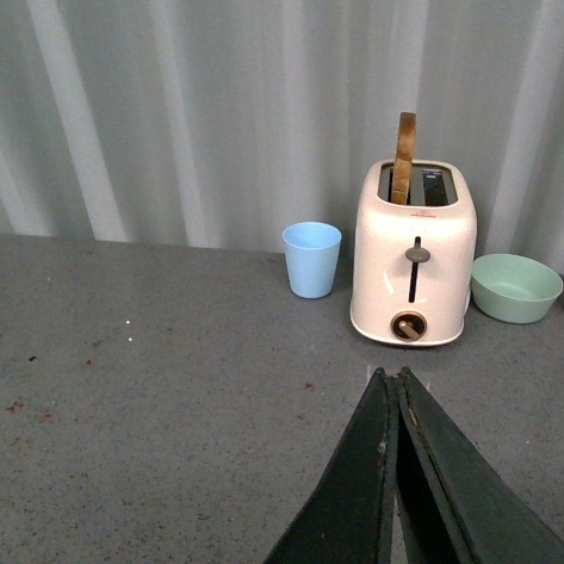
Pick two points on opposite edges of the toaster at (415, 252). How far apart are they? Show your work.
True span ~ 12.5 cm
Opposite edges: (354, 249), (472, 256)
Apparent span = sqrt((472 - 354)**2 + (256 - 249)**2) = 118 px
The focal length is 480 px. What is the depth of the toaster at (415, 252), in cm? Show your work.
Distance = focal length * true span / apparent span = 480 * 12.5 / 118 = 50.8 cm
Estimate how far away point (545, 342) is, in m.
0.585
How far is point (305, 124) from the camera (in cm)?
64.4
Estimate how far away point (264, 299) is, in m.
0.646
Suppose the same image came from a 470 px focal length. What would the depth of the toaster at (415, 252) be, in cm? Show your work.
Distance = focal length * true span / apparent span = 470 * 12.5 / 118 = 49.8 cm
